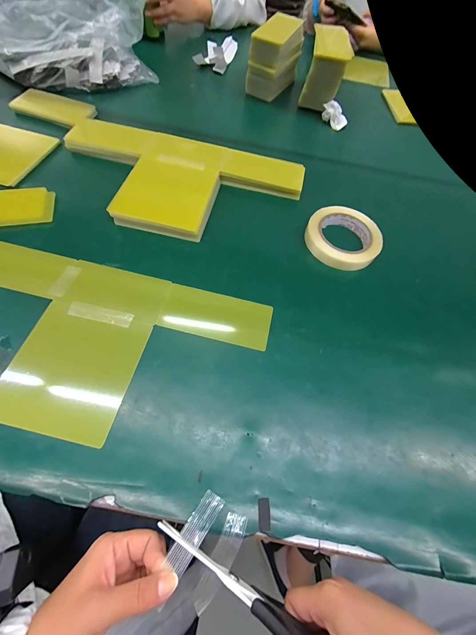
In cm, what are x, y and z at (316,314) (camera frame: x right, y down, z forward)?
(10.9, -0.4, 35.4)

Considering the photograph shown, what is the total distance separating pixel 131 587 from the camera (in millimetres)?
197

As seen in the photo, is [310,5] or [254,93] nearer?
[254,93]

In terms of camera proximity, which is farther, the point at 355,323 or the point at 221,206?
the point at 221,206

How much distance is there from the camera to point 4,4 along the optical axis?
1.638ft

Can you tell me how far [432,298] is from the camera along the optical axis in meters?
0.38

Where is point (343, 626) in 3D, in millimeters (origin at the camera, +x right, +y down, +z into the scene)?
(76, 222, 184)

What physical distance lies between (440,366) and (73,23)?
0.86 meters

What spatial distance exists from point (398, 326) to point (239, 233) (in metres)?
0.27

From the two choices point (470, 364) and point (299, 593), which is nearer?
point (299, 593)

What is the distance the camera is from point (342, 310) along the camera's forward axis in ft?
1.18

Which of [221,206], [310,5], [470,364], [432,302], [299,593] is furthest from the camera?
[310,5]

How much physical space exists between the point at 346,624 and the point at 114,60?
92.7 cm

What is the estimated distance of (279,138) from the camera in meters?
0.60

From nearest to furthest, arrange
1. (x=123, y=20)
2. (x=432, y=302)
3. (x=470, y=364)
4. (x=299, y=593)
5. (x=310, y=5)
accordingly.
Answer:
(x=299, y=593)
(x=470, y=364)
(x=432, y=302)
(x=123, y=20)
(x=310, y=5)

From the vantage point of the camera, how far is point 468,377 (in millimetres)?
324

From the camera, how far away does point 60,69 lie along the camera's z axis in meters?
0.52

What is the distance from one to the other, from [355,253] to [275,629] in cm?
40.5

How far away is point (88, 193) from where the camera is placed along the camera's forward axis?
1.400ft

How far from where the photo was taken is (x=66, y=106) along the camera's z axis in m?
0.51

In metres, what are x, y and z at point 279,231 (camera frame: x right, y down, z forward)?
(0.070, -0.143, 0.427)

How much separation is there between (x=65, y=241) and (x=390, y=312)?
0.48m

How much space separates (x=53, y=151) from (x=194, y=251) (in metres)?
0.34
